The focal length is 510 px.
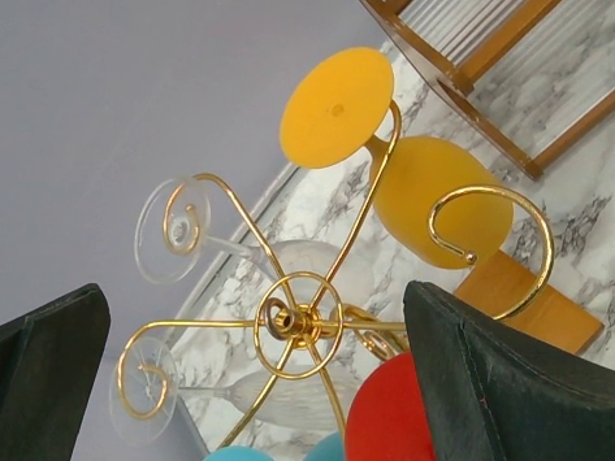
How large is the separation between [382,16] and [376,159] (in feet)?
0.72

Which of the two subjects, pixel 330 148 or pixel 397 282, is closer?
pixel 330 148

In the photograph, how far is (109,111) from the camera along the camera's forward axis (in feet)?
1.84

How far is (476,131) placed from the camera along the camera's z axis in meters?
0.59

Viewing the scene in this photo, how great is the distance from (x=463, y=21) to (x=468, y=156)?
378mm

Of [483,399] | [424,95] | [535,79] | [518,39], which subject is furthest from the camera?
[424,95]

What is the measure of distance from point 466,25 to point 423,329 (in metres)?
0.60

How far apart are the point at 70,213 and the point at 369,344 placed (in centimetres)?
43.4

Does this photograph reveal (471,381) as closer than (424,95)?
Yes

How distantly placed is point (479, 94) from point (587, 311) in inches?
10.66

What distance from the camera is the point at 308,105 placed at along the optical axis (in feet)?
0.97

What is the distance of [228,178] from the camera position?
714 mm

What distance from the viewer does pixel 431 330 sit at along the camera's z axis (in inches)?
5.08

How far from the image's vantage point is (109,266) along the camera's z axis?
685mm

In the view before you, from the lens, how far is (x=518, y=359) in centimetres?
8.9

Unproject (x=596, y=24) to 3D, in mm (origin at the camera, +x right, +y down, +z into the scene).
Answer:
(304, -218, 549)

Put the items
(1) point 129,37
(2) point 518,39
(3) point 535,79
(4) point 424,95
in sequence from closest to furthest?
(2) point 518,39 → (1) point 129,37 → (3) point 535,79 → (4) point 424,95

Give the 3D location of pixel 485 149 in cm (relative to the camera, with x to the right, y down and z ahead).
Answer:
(20.0, -9.1, 58.3)

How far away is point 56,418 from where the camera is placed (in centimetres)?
11.1

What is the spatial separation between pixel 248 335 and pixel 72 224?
0.904ft

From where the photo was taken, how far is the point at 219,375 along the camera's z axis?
2.349ft

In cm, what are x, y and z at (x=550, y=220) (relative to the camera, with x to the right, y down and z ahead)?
(24.2, -1.0, 52.0)

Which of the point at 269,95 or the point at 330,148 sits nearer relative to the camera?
the point at 330,148
